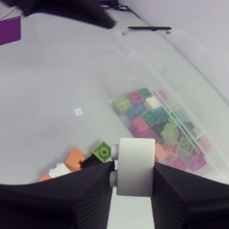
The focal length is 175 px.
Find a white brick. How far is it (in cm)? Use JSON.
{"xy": [134, 166], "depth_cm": 8.6}
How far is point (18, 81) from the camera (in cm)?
36.5
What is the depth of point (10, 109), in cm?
31.7
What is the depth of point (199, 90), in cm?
35.0
